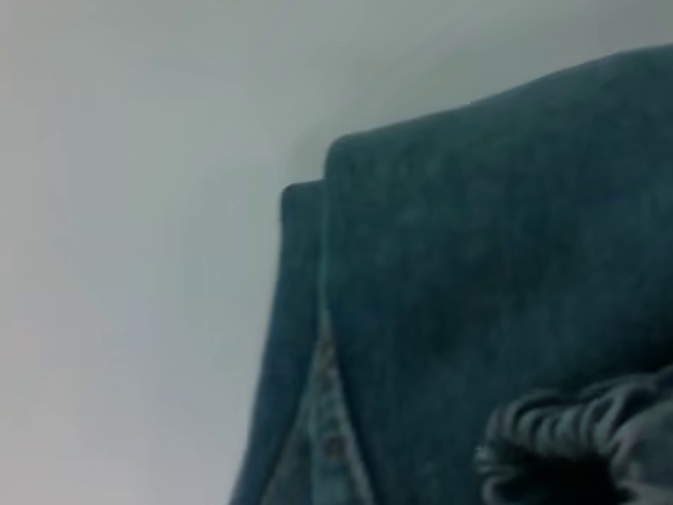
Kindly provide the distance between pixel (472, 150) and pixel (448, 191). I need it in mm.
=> 10 mm
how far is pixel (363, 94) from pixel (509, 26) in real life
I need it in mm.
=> 40 mm
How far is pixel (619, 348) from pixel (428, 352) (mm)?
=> 36 mm
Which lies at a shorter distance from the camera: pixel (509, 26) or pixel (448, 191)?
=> pixel (448, 191)
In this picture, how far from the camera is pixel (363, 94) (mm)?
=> 259 mm
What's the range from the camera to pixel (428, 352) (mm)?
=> 208 mm
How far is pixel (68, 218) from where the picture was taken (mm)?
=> 251 mm
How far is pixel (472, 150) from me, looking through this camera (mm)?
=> 218 mm
